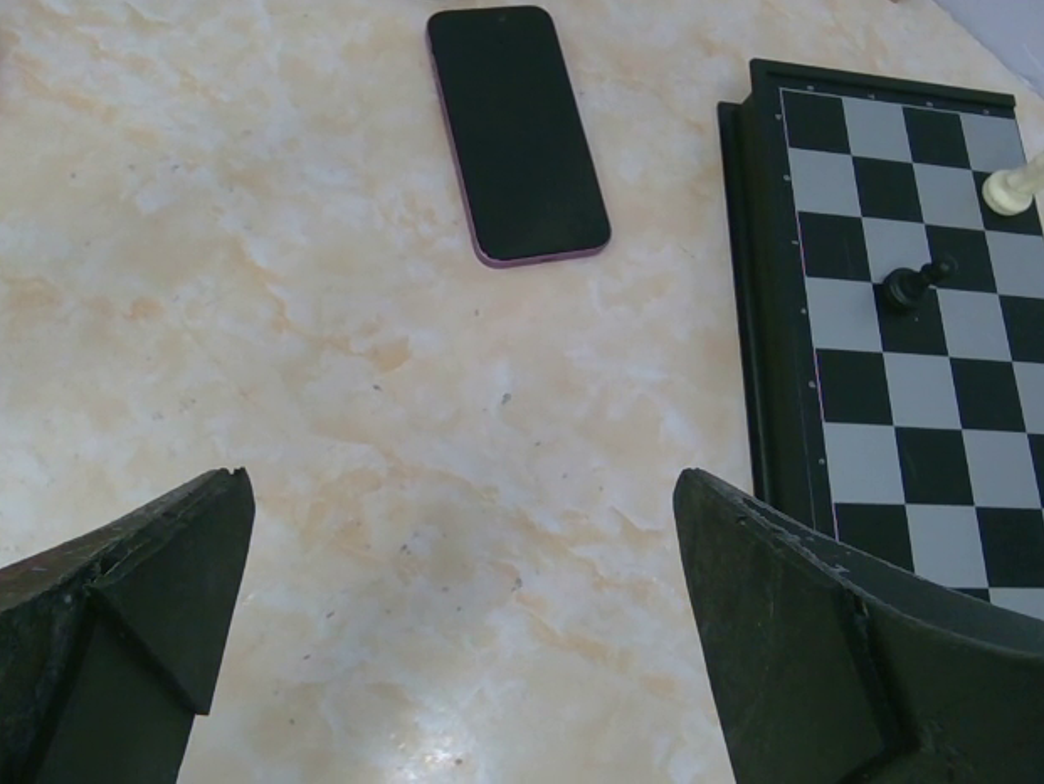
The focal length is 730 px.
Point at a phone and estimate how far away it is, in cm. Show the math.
Location: (537, 212)
Edge pixels: (452, 148), (578, 118)
Size in pixels = √((578 - 452)² + (148 - 118)²) = 130 px
True size ≈ 7.0 cm
Distance from the camera = focal length · true size / size in pixels = 730 · 7.0 / 130 = 39.3 cm
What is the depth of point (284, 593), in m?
0.304
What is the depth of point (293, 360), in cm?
33.1
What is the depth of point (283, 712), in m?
0.291
